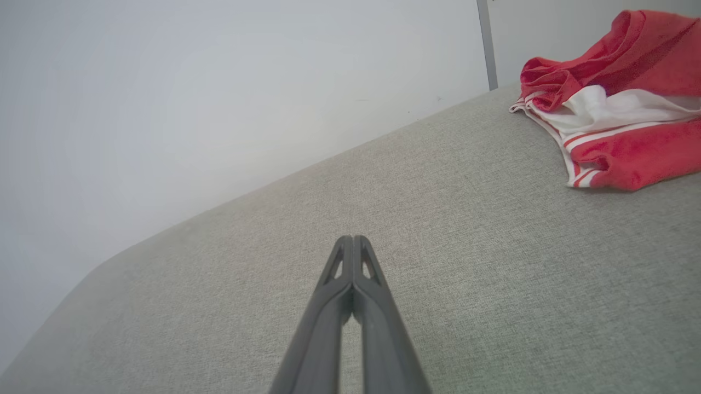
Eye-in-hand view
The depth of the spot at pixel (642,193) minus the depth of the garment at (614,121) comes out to -2.5 cm.
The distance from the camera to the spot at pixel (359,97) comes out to 55.3 cm.
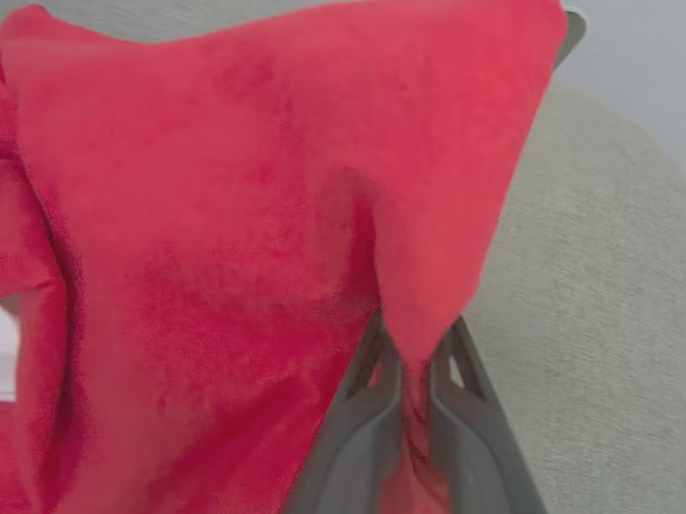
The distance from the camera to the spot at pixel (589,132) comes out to 30.2 cm.
